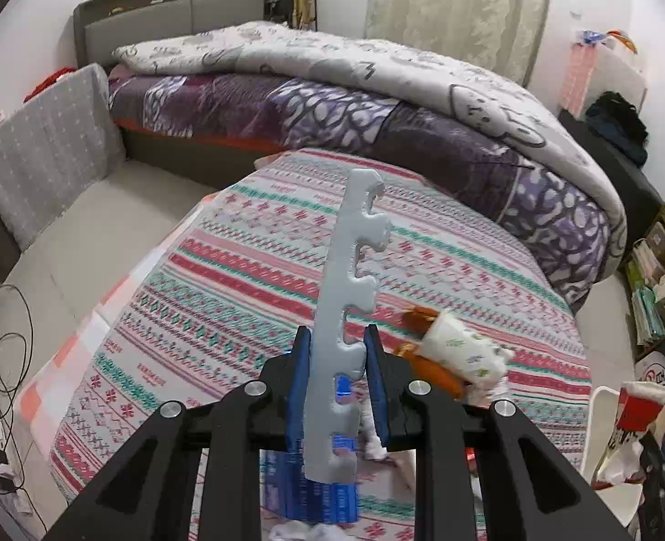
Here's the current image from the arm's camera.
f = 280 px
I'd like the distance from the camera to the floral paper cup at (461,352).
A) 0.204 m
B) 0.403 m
A
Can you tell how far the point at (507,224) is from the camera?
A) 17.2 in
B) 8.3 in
A
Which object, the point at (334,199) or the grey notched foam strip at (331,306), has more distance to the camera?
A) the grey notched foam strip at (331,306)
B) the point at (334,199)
B
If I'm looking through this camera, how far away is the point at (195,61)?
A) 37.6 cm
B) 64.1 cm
B
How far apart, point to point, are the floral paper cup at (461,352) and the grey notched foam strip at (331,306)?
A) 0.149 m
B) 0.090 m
A
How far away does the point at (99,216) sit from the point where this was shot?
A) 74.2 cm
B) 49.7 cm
A
